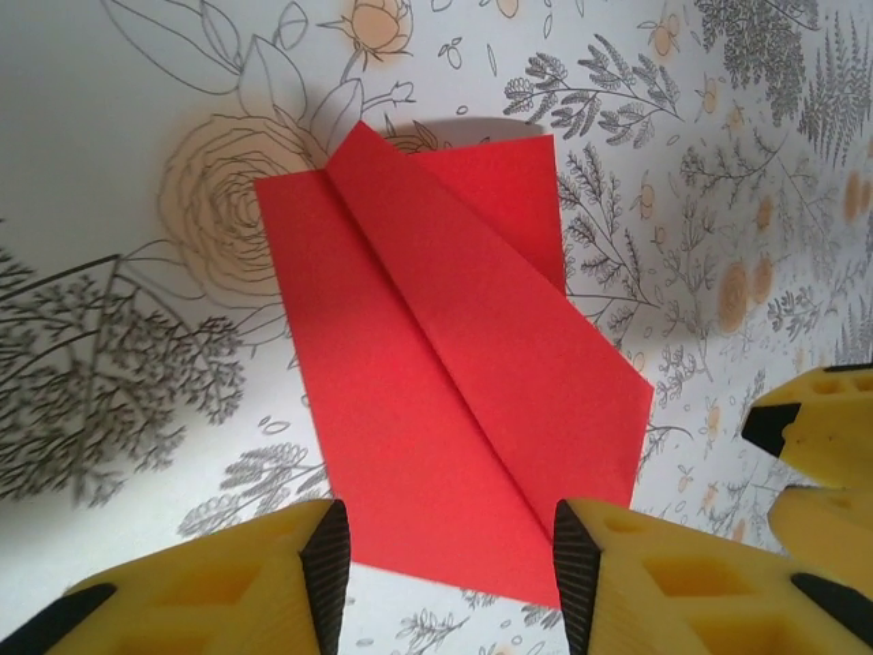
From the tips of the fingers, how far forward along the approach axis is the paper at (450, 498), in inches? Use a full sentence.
Along the tool axis, the paper at (450, 498) sits beyond the tool tip by 2.0 inches.
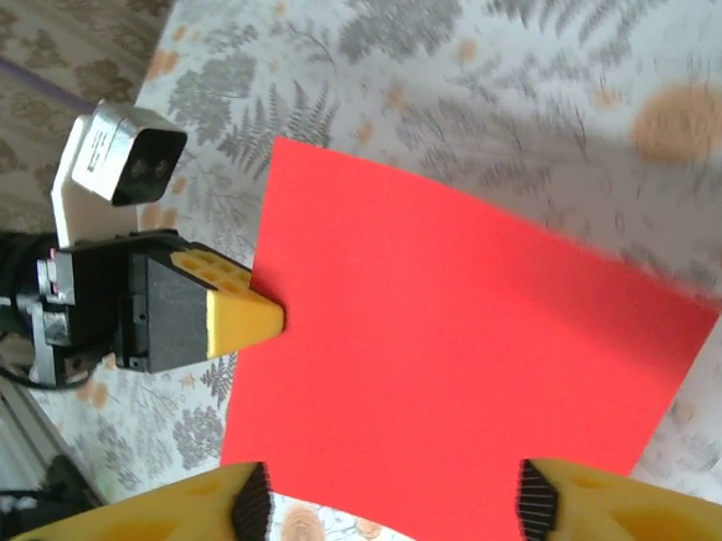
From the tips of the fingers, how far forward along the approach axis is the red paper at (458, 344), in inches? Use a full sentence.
Along the tool axis, the red paper at (458, 344) sits beyond the tool tip by 4.9 inches.
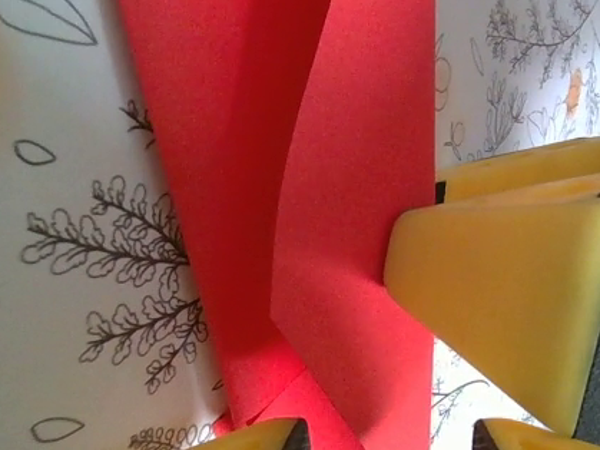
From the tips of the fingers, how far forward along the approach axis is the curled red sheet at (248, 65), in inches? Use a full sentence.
Along the tool axis, the curled red sheet at (248, 65) sits beyond the tool tip by 0.7 inches.
